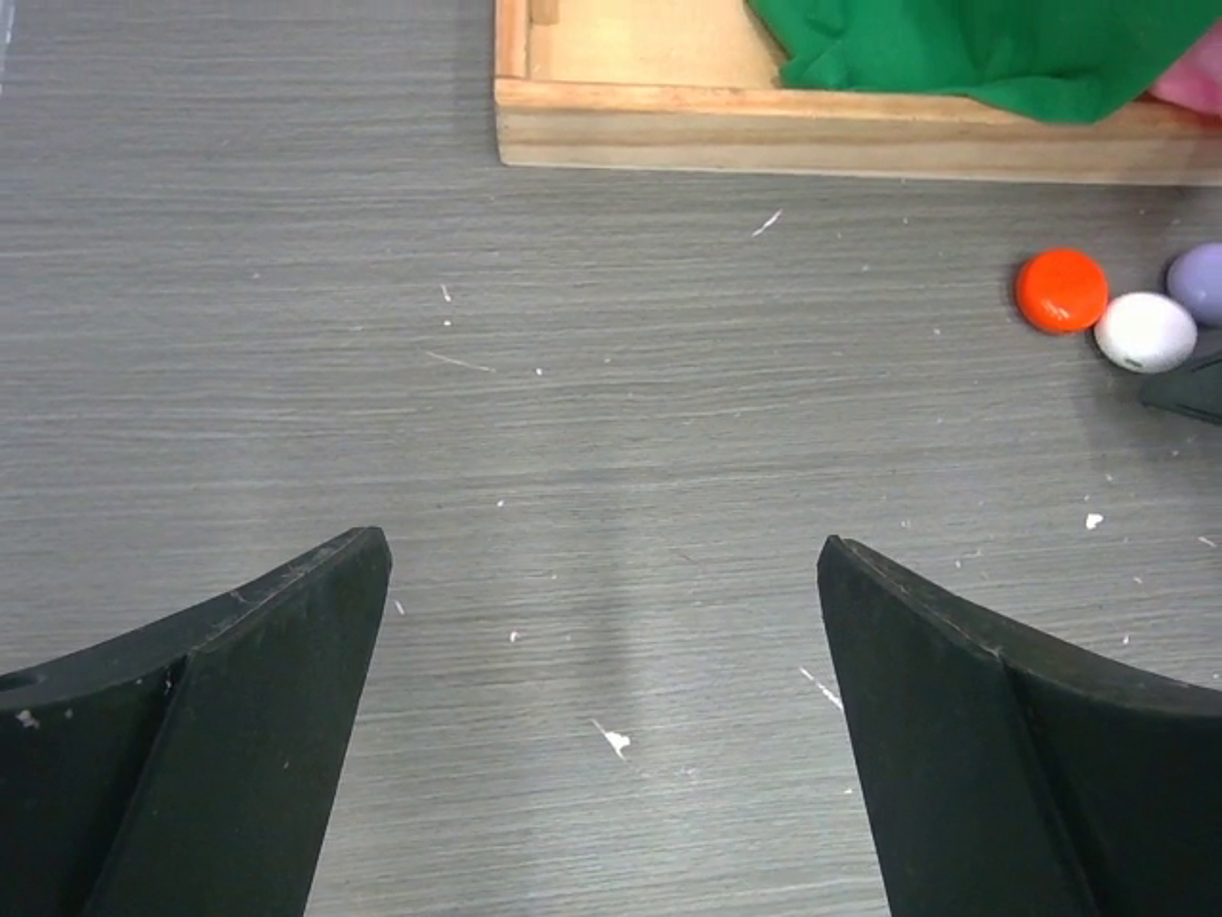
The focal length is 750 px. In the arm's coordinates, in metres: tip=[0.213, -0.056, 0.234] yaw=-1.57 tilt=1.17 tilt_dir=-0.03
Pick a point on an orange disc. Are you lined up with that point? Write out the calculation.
Orange disc: pixel (1062, 281)
Where the gripper would land, going straight down: (566, 624)
Error right in the picture ≈ 0.268 m
Error up in the picture ≈ 0.188 m
Picture right, in the arm's axes = (cos(yaw), sin(yaw)) = (cos(-1.57), sin(-1.57)) = (0.001, -1.000)
Picture up, in the arm's axes = (-sin(yaw), cos(yaw)) = (1.000, 0.001)
Move = error right * picture right + error up * picture up = 0.268 * (0.001, -1.000) + 0.188 * (1.000, 0.001) = (0.188, -0.268) m
Target = tip + move = (0.213, -0.056) + (0.188, -0.268) = (0.401, -0.324) m
Distance to move = sqrt(0.188^2 + (-0.268)^2) = 0.327 m
Lined up (within 0.02 m)? 0.327 >= 0.02, so no
